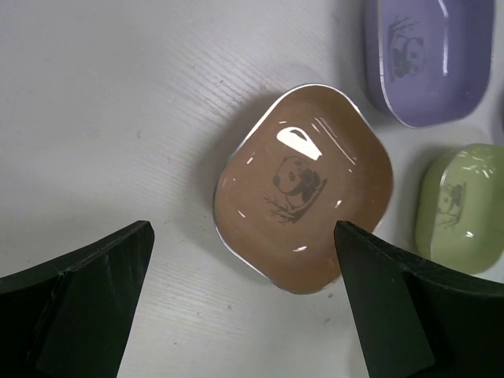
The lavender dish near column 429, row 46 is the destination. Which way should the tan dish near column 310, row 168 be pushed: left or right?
right

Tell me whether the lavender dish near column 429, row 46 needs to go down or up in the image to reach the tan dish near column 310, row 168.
down

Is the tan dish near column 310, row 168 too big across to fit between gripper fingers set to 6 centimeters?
Yes.

